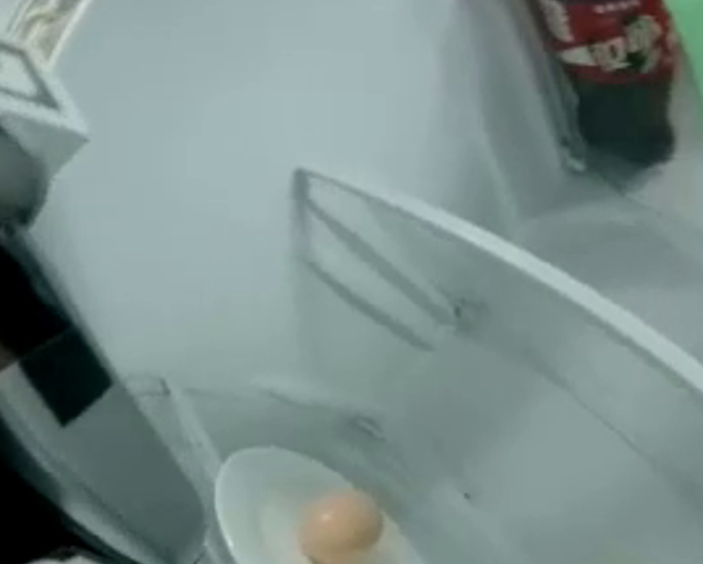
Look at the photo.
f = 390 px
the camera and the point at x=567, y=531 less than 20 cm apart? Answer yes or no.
no
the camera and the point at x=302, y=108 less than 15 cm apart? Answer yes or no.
no
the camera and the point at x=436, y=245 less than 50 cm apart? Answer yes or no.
yes
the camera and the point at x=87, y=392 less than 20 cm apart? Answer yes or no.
yes
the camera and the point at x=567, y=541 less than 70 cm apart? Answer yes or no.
yes
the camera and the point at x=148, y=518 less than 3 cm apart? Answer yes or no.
no
